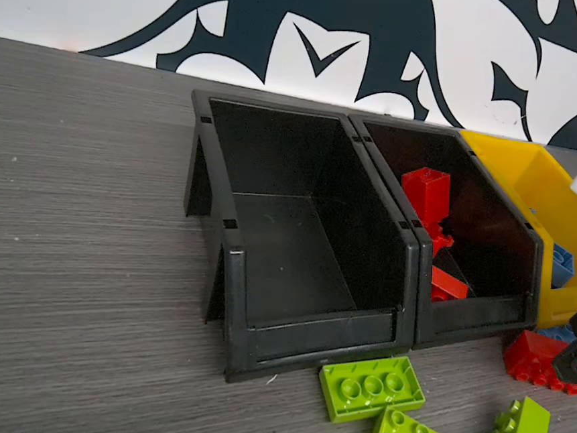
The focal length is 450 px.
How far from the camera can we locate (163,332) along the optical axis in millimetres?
285

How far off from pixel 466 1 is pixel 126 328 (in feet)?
1.735

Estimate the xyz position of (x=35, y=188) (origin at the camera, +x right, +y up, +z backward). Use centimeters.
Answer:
(-17.0, 1.7, -34.6)

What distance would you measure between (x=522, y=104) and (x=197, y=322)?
608mm

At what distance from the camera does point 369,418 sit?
273 millimetres

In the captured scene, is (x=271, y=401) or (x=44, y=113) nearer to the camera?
(x=271, y=401)

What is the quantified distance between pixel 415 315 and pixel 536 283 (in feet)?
0.375

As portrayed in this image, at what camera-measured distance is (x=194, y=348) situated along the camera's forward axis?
283 mm

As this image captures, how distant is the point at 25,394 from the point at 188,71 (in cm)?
39.7

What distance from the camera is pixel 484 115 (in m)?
0.672

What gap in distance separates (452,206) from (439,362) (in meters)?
0.144

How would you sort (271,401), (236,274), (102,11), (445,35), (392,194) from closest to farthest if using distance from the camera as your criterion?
(236,274) → (271,401) → (392,194) → (102,11) → (445,35)

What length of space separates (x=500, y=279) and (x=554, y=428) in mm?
113

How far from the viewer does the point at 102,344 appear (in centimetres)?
27.2

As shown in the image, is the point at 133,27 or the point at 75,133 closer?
the point at 75,133

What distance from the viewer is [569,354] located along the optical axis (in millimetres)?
269

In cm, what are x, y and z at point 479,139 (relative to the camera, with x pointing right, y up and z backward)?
(20.1, 7.5, -44.9)

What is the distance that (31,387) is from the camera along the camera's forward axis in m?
0.246

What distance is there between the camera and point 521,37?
0.601 meters

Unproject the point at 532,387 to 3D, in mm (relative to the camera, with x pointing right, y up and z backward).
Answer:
(195, -127, -322)

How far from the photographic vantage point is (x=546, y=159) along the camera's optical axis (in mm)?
440

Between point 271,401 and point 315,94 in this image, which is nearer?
point 271,401

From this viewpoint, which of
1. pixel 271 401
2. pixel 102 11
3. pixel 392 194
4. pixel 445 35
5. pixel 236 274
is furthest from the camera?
pixel 445 35
